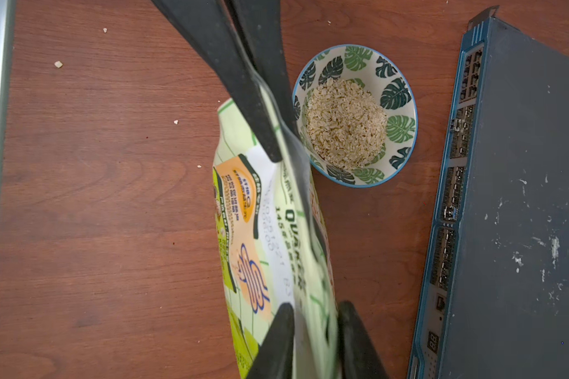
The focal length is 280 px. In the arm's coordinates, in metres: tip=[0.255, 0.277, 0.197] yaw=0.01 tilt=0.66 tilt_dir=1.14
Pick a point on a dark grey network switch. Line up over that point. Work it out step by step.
Dark grey network switch: at (545, 219)
Where the gripper would land: (320, 320)
Error right in the picture ≈ 0.323 m
Error up in the picture ≈ 0.019 m
Picture right, in the arm's axes = (cos(yaw), sin(yaw)) = (cos(0.01), sin(0.01)) = (1.000, 0.010)
Picture up, in the arm's axes = (-sin(yaw), cos(yaw)) = (-0.010, 1.000)
Move = error right × picture right + error up × picture up = 0.323 × (1.000, 0.010) + 0.019 × (-0.010, 1.000) = (0.323, 0.022) m
Goal = tip + move = (0.255, 0.277) + (0.323, 0.022) = (0.578, 0.299) m
Distance to move = √(0.323² + 0.022²) = 0.324 m
Lined up before moving (within 0.02 m)? 0.324 ≥ 0.02, so no
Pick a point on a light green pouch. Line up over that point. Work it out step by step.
Light green pouch: at (262, 244)
Where the gripper would land: (320, 320)
Error right in the picture ≈ -0.017 m
Error up in the picture ≈ 0.020 m
Picture right, in the arm's axes = (cos(yaw), sin(yaw)) = (cos(0.01), sin(0.01)) = (1.000, 0.010)
Picture up, in the arm's axes = (-sin(yaw), cos(yaw)) = (-0.010, 1.000)
Move = error right × picture right + error up × picture up = -0.017 × (1.000, 0.010) + 0.020 × (-0.010, 1.000) = (-0.017, 0.020) m
Goal = tip + move = (0.255, 0.277) + (-0.017, 0.020) = (0.238, 0.297) m
Distance to move = √((-0.017)² + 0.020²) = 0.026 m
Lined up before moving (within 0.02 m)? 0.026 ≥ 0.02, so no
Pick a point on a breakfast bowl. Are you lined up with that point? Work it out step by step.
Breakfast bowl: at (397, 91)
Where the gripper would land: (320, 320)
Error right in the picture ≈ 0.123 m
Error up in the picture ≈ 0.139 m
Picture right, in the arm's axes = (cos(yaw), sin(yaw)) = (cos(0.01), sin(0.01)) = (1.000, 0.010)
Picture up, in the arm's axes = (-sin(yaw), cos(yaw)) = (-0.010, 1.000)
Move = error right × picture right + error up × picture up = 0.123 × (1.000, 0.010) + 0.139 × (-0.010, 1.000) = (0.122, 0.140) m
Goal = tip + move = (0.255, 0.277) + (0.122, 0.140) = (0.377, 0.417) m
Distance to move = √(0.122² + 0.140²) = 0.186 m
Lined up (within 0.02 m)? 0.186 ≥ 0.02, so no
